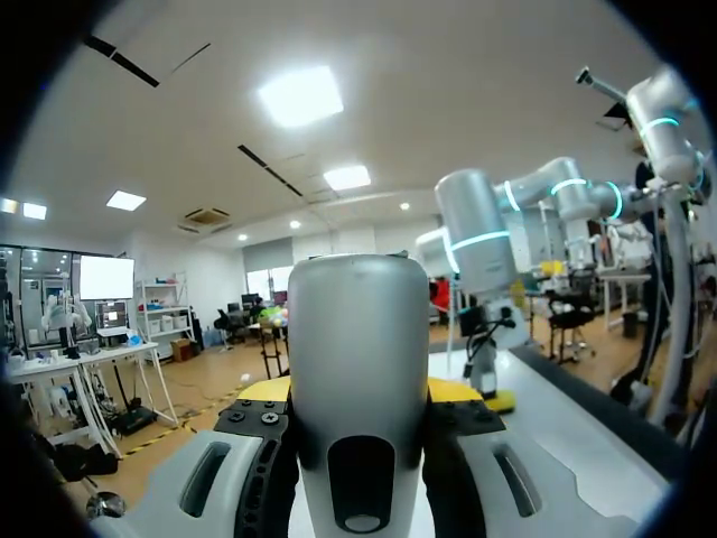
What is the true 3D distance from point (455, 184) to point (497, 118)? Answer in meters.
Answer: About 2.632m apart.
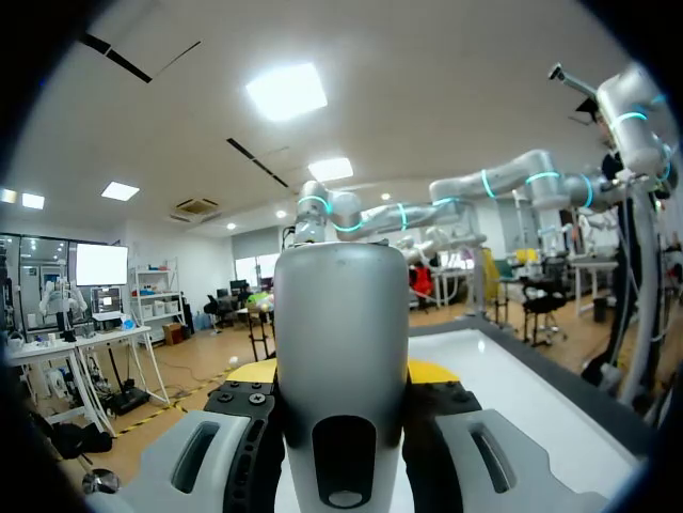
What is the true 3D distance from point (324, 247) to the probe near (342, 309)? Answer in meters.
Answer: About 0.021m apart.
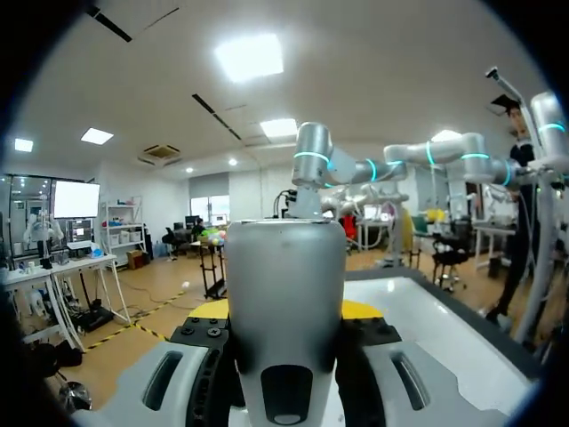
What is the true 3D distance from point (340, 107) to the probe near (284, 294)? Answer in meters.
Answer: About 3.059m apart.
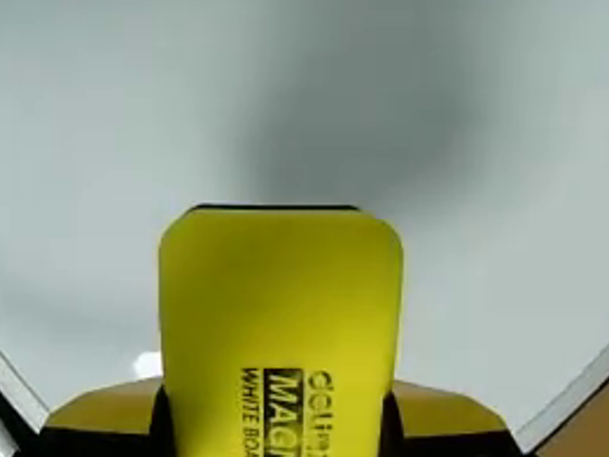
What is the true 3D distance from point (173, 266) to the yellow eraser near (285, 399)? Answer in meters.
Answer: About 0.033m apart.
